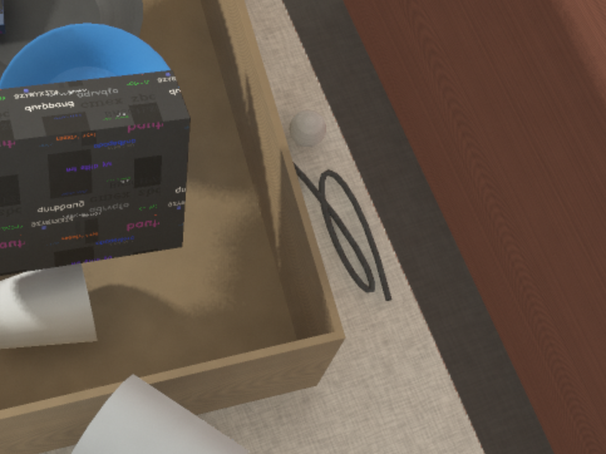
Identify whichever of pixel [168, 35] and pixel [99, 152] lies farther from the camera.
Answer:
pixel [168, 35]
Can you tell if pixel [452, 272] is closer to the camera than the cup seen at [42, 309]?
Answer:
no
Find the distance between the cup seen at [42, 309] and pixel [99, 152]. I need it in mm. Roughly is fine.
Answer:
approx. 198 millimetres
What's the depth to pixel [256, 246]? I need it in mm. Roughly is fine.
Answer:
approx. 1151 millimetres
Need depth of pixel [212, 253] from the camera. I need it in mm. Roughly is fine.
Answer:
approx. 1142 millimetres
